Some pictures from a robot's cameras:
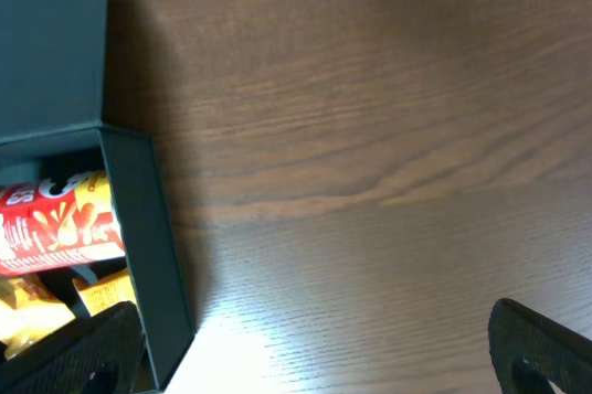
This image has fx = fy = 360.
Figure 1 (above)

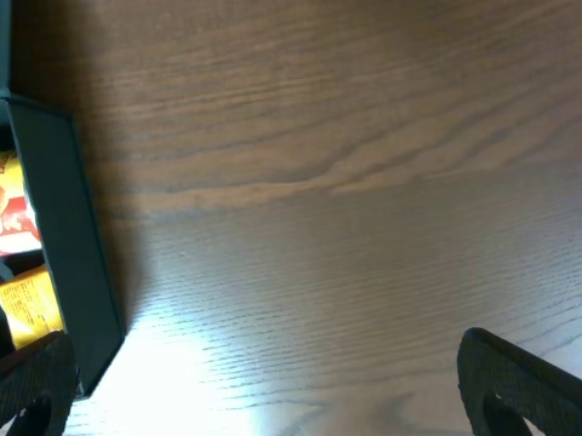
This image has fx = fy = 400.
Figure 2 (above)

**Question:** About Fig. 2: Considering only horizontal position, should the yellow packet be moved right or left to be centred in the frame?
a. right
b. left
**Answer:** a

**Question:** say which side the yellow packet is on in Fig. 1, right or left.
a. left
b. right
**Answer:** a

